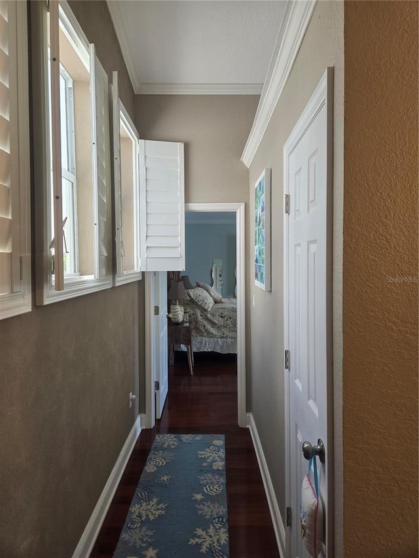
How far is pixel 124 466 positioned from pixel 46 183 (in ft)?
6.98

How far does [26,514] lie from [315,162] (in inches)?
59.7

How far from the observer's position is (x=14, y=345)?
1.06m

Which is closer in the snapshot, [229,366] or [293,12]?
[293,12]

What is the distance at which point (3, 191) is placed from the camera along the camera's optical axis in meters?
1.01

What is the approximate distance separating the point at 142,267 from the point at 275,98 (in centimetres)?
168

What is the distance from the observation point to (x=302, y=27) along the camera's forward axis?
1.24 m

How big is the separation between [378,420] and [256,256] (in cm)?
168

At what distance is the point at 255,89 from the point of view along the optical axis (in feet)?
9.92

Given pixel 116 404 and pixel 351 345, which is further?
pixel 116 404

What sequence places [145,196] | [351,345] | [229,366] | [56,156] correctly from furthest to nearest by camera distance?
[229,366] > [145,196] > [56,156] > [351,345]

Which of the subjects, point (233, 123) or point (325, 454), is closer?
point (325, 454)

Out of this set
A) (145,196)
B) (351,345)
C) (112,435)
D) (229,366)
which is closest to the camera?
(351,345)

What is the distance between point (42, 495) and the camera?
4.16ft

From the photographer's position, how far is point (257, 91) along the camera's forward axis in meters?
3.03

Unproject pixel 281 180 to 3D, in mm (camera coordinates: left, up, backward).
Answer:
(-369, 505, -1772)

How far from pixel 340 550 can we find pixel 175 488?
5.26 ft

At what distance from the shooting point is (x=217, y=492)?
88.0 inches

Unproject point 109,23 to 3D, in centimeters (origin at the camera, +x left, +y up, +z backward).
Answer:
(61, 154, -208)

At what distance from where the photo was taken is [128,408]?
2684 mm

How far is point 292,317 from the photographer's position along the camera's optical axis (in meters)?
1.54

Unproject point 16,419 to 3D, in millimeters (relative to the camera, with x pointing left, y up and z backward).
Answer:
(609, -445, -1089)

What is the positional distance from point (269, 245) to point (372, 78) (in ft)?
4.03
